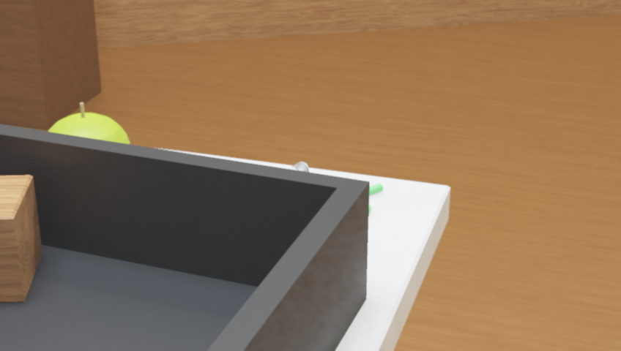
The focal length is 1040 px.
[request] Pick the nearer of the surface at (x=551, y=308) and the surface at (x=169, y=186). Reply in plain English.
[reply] It looks like the surface at (x=169, y=186) is nearer.
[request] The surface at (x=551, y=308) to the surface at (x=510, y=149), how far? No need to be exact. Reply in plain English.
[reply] ~0.9 m
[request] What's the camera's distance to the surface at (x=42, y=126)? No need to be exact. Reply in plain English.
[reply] It's roughly 3.2 m from the lens.
